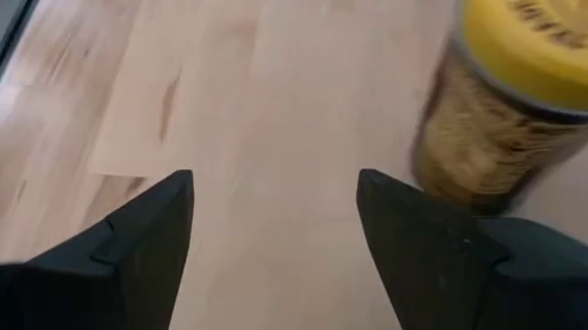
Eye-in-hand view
How far apart are the fingertips and the jar at pixel x=526, y=95 in centimeters? No need to be exact. Digits only.
=> 6
